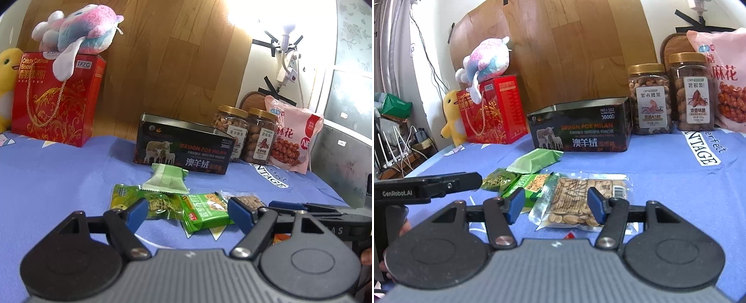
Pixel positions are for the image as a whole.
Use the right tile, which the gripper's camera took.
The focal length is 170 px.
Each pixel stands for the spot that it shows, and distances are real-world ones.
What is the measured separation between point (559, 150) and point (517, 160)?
98 mm

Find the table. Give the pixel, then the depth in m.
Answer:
[664,167], 0.210 m

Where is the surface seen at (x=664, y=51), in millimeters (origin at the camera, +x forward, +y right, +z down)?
(321, 278, -249)

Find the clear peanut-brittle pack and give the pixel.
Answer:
(578, 203)

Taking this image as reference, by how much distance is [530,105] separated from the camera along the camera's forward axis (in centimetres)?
57.2

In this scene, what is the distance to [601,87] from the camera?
452 mm

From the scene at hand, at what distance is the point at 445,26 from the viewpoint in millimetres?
556

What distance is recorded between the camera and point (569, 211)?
0.173 meters

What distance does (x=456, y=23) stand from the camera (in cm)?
53.1

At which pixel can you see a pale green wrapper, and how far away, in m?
(534, 161), 0.287 m

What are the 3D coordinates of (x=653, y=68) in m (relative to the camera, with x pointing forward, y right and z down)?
(0.296, 0.208, -0.171)

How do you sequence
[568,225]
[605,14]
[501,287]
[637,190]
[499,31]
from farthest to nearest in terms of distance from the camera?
1. [499,31]
2. [605,14]
3. [637,190]
4. [568,225]
5. [501,287]

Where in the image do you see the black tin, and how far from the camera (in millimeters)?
(581,127), 318 millimeters

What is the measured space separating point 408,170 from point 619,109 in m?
0.871

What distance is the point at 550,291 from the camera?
0.115 feet

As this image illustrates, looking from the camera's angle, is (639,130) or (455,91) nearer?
(639,130)

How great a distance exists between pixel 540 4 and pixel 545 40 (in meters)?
0.128

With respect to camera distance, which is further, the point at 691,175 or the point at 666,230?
the point at 691,175

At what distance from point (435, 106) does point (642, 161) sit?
900mm

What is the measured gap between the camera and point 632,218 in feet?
0.276

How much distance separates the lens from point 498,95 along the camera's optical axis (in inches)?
17.74
